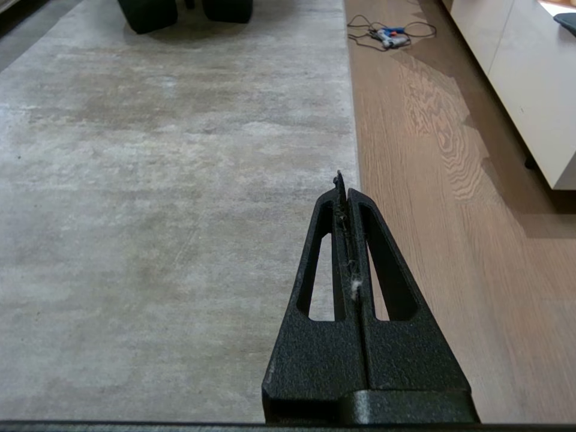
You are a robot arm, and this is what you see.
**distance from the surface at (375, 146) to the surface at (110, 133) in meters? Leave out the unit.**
0.88

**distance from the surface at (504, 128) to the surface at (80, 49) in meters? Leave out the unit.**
1.77

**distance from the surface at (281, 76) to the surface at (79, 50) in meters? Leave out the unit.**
0.92

